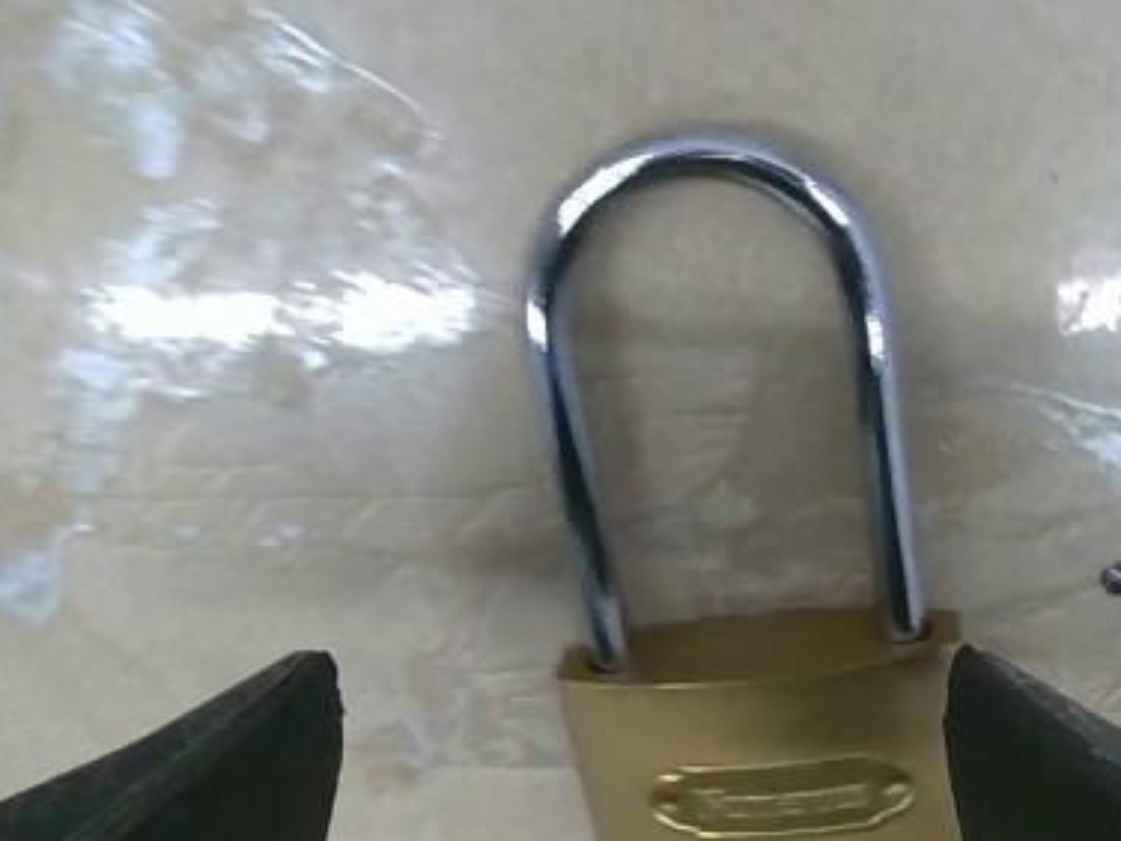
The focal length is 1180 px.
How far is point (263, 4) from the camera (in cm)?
13.9
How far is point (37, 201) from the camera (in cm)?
15.3
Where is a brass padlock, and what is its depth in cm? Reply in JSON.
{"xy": [758, 753], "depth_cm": 16.6}
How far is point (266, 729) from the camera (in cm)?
12.0
